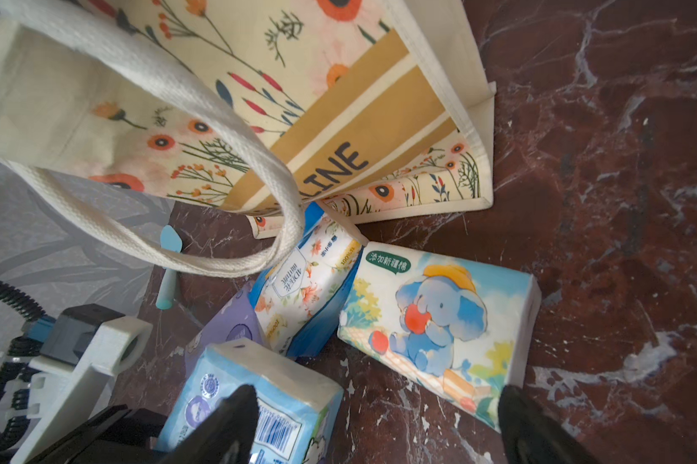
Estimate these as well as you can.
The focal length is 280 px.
you're the gripper. is the canvas bag at (341, 86) less than 0.4 m from your fingertips?
A) No
B) Yes
=> B)
Would the tool's pointing direction hit within 0.05 m of the blue-white pack at (299, 395)?
A) Yes
B) No
=> B)
